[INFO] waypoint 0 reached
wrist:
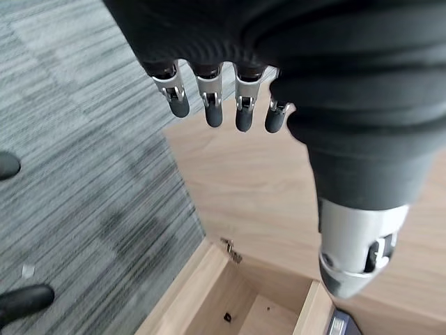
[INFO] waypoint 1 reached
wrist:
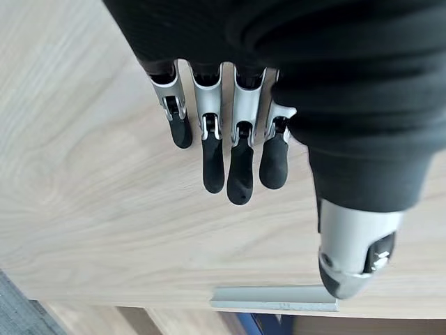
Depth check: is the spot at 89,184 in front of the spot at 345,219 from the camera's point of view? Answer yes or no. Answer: No
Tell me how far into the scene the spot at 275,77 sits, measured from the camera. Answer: Roughly 5.3 inches
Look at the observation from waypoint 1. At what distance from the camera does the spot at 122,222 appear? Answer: Roughly 10.1 inches
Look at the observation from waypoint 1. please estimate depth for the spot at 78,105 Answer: Roughly 7.7 inches
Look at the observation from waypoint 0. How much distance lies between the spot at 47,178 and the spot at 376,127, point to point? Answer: Roughly 25.1 inches
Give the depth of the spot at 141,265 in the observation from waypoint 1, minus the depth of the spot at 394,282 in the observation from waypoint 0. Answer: -2.6 inches
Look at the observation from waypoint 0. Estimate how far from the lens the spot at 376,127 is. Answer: Roughly 1.9 inches
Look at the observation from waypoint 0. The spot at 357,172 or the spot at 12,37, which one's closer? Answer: The spot at 357,172
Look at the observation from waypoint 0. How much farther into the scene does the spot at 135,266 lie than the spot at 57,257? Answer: Roughly 4.4 inches
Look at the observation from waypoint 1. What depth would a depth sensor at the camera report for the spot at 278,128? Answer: Roughly 5.0 inches
